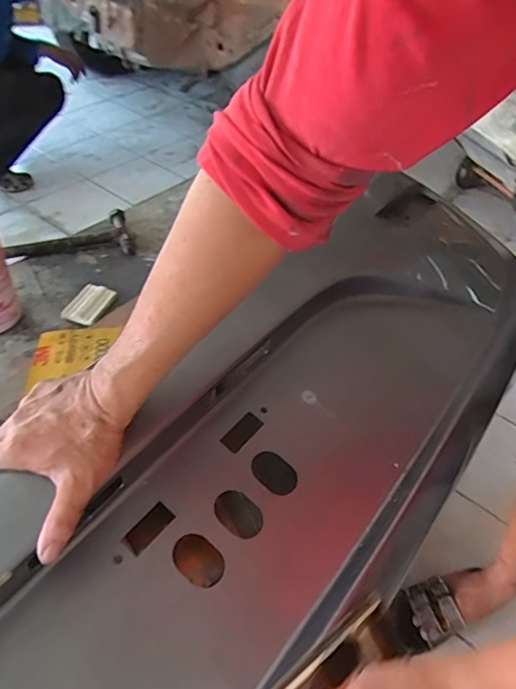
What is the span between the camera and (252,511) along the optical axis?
515 millimetres

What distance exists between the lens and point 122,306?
739mm

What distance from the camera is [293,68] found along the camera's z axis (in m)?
0.291

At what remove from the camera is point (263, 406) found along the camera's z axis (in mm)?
578

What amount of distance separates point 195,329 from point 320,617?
0.283 metres

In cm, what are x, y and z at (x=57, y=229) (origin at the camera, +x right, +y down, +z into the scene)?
(-72.8, -42.0, 188.2)

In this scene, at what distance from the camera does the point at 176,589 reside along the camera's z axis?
48.1cm

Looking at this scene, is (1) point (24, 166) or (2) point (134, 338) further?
(1) point (24, 166)

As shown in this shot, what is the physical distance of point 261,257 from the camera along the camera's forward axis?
363mm

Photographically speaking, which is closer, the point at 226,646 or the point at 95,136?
the point at 226,646

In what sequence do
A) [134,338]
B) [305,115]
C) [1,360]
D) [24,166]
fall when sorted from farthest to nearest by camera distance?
[24,166], [1,360], [134,338], [305,115]

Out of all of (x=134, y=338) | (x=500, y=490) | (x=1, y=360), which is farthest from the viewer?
(x=500, y=490)

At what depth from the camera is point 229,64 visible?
213.4 centimetres

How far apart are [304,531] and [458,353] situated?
325 mm

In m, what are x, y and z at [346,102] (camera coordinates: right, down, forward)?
(0.048, -0.132, 0.282)

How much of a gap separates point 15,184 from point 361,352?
1.857 meters

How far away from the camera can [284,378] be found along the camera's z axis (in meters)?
0.602

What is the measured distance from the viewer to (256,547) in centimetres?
51.6

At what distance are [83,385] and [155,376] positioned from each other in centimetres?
7.2

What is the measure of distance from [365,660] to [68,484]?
0.285 metres

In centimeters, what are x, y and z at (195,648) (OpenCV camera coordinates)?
(-5.7, 27.5, 47.0)

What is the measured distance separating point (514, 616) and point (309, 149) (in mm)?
1174

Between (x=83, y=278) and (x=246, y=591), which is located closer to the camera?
(x=246, y=591)
